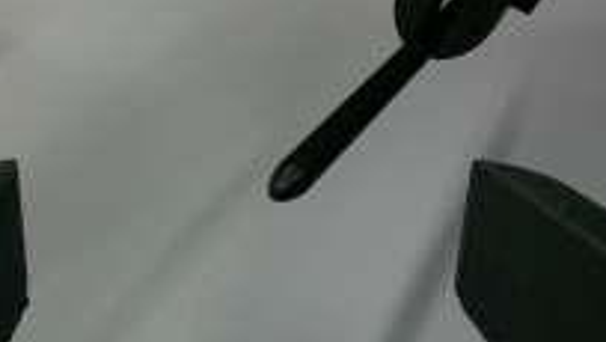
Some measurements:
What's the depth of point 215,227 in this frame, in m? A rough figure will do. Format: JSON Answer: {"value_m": 0.22}
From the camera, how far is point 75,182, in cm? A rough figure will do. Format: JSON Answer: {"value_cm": 22}
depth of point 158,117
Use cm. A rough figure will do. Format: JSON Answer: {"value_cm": 25}
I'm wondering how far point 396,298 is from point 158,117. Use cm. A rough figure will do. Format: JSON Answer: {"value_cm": 11}
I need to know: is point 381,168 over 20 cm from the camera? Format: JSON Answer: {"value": true}
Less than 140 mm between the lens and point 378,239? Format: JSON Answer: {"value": false}
